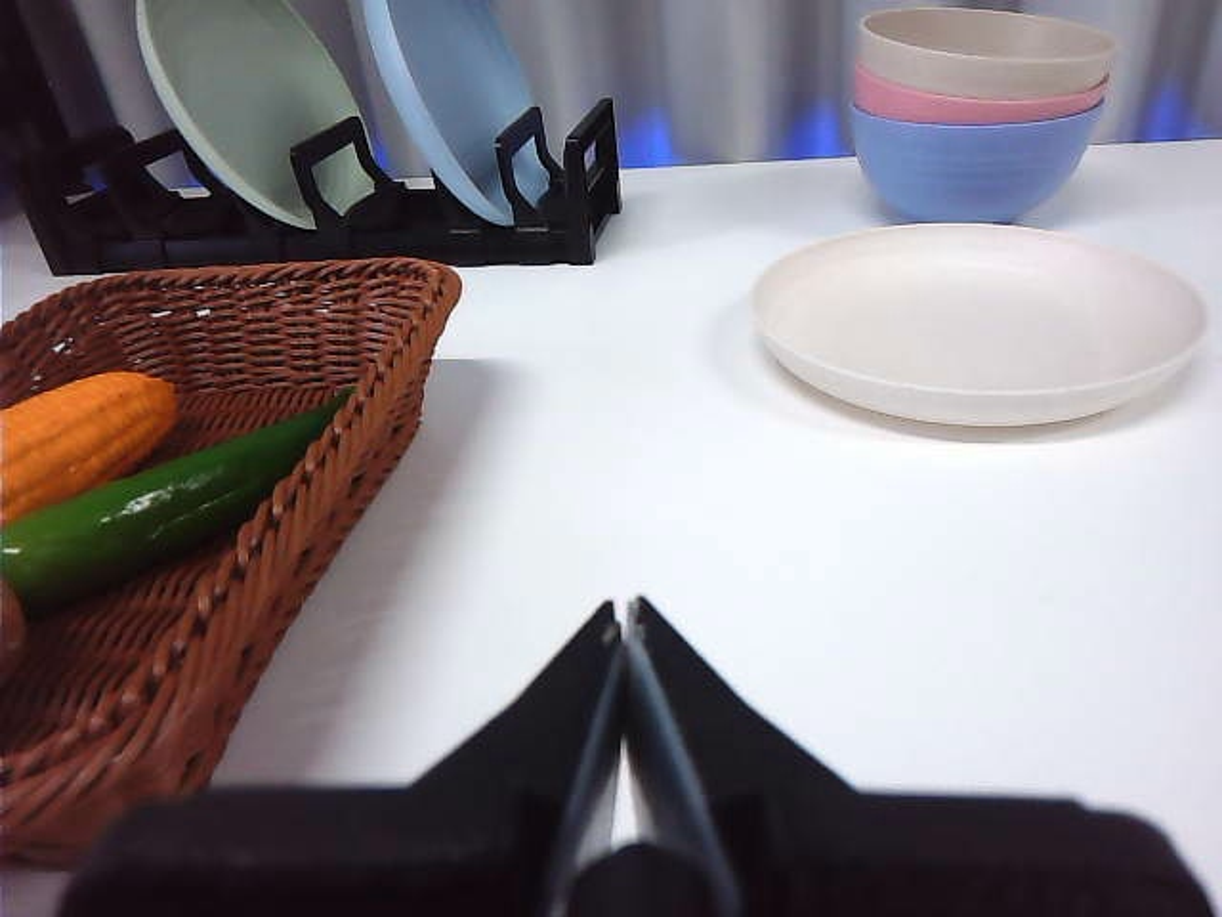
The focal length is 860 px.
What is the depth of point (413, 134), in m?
0.503
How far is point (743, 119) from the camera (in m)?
0.736
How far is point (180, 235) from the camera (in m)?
0.618
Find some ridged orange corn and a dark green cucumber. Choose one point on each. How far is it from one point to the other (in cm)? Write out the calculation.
Ridged orange corn: at (77, 440), depth ≈ 31.6 cm
Dark green cucumber: at (163, 505), depth ≈ 29.4 cm
Gap in the image plane ≈ 4.9 cm
Depth gap = 31.6 - 29.4 = 2.2 cm
Total distance = √(gap in the image plane² + depth gap²) = √(4.9² + 2.2²) = 5.4 cm
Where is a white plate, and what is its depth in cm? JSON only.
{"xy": [978, 321], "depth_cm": 44.1}
